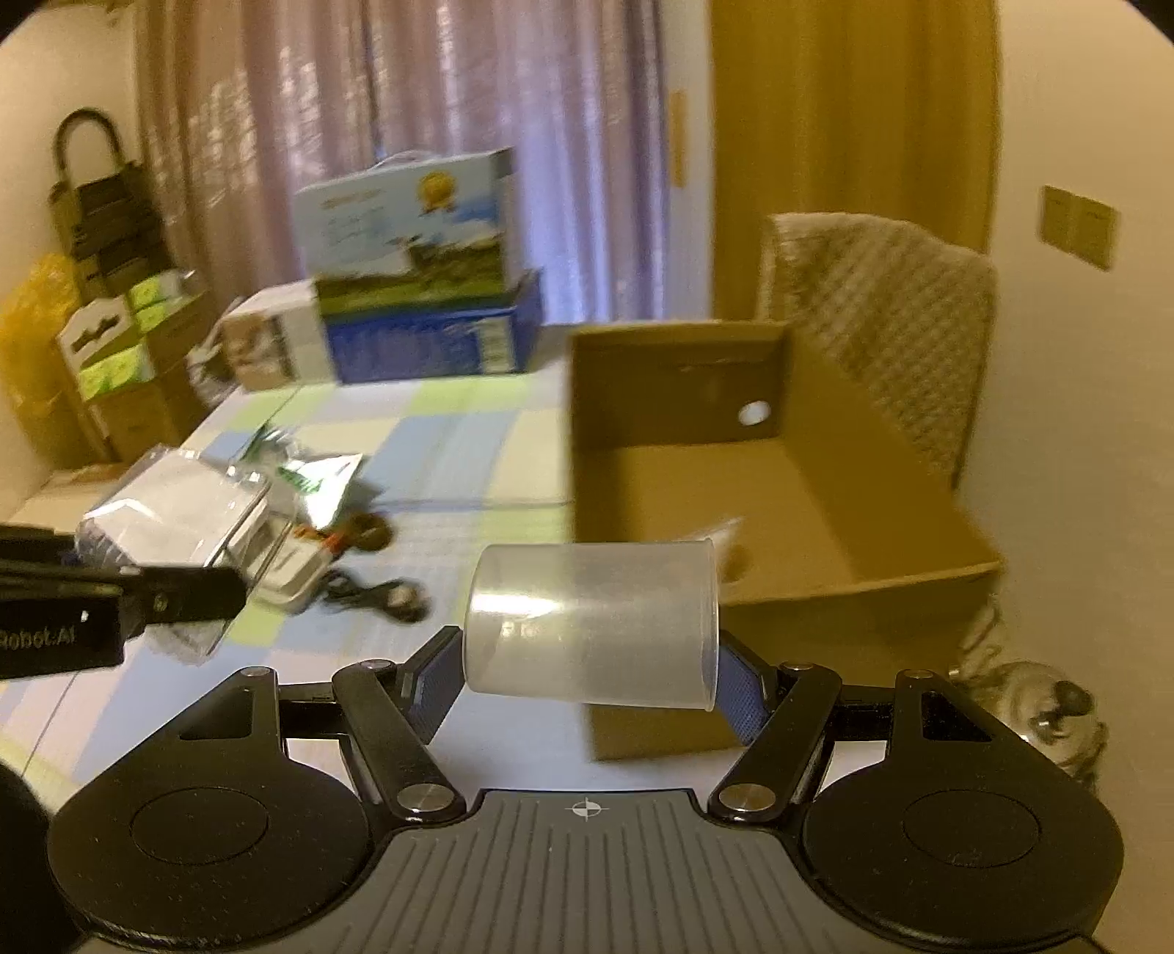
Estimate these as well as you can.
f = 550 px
- Jaw opening for the translucent plastic cup?
(1) 0.9 inches
(2) 1.6 inches
(3) 5.3 inches
(4) 2.9 inches
- 2
- How far from the camera would you say the padded chair is?
(1) 62.6 inches
(2) 136.3 inches
(3) 28.7 inches
(4) 13.2 inches
- 3
- Give me a length estimate for the translucent plastic cup.
(1) 11.7 inches
(2) 2.5 inches
(3) 5.4 inches
(4) 1.1 inches
- 2
- Could you estimate how far the translucent plastic cup is from the camera?
(1) 2.3 inches
(2) 5.1 inches
- 2
